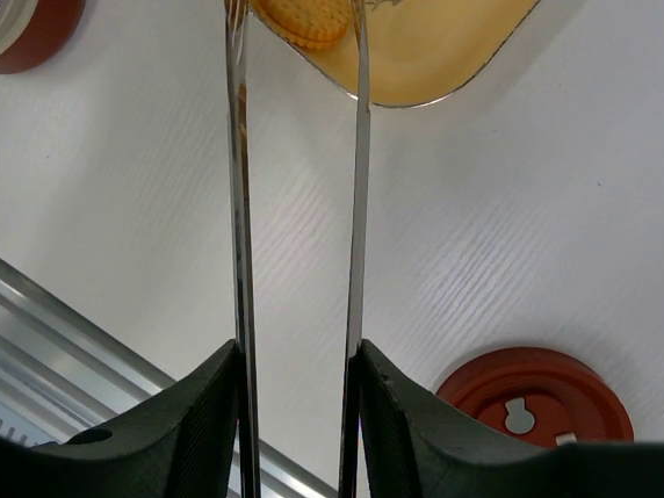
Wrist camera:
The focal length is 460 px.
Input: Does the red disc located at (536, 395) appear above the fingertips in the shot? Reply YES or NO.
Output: NO
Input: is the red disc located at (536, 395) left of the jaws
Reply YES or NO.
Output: NO
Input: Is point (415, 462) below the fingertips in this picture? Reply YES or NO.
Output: YES
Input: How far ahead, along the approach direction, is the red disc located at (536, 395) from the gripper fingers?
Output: 3.7 cm
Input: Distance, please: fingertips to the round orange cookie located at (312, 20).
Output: 15.5 cm
